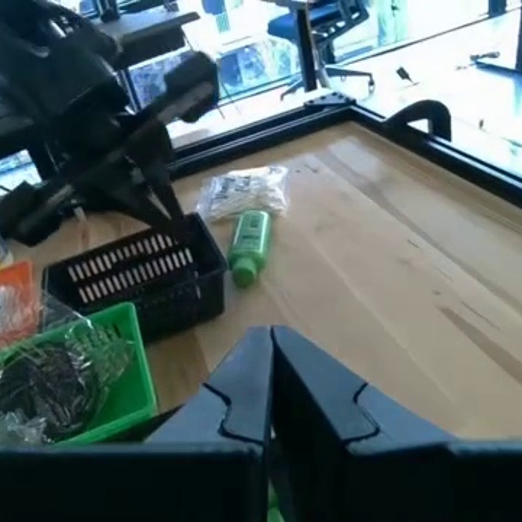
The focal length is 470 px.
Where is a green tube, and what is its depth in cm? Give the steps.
Pixel: (248, 251)
Opposite edges: (230, 245), (267, 251)
Size in the image = sqrt((267 - 230)^2 + (251 - 245)^2) = 37 px
Actual size: about 3.6 cm
Distance from the camera = focal length * actual size / size in the image = 470 * 3.6 / 37 = 45.7 cm
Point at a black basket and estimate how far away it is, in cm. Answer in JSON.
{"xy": [145, 270], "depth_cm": 46.3}
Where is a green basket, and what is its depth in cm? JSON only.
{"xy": [129, 389], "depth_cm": 33.9}
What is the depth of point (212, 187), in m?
0.583
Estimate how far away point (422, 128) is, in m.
0.601
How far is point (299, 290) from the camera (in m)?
0.412
